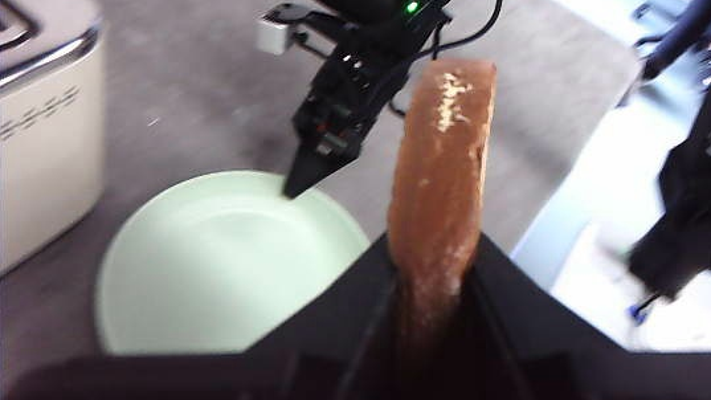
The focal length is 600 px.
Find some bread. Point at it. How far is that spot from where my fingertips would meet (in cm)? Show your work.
Where the fingertips would meet: pixel (431, 237), depth ≈ 13.3 cm
Bread: pixel (438, 182), depth ≈ 10.1 cm
Forward = object depth - fingertip depth = 10.1 - 13.3 = -3.2 cm
Right of the fingertips ≈ 0.1 cm
Down from the fingertips ≈ -1.6 cm
Straight-line distance = sqrt(forward^2 + right^2 + down^2) = sqrt((-3.2)^2 + 0.1^2 + (-1.6)^2) = 3.6 cm
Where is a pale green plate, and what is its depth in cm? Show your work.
Location: (220, 257)
Opposite edges: (102, 343), (316, 189)
Apparent span = sqrt((316 - 102)^2 + (343 - 189)^2) = 264 px
Real span ≈ 19.5 cm
Depth = focal length * real span / apparent span = 600 * 19.5 / 264 = 44.3 cm
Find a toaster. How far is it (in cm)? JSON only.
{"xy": [49, 45], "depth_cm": 34.6}
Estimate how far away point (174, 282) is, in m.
0.45
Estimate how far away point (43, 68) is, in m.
0.34
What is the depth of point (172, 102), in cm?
58.2
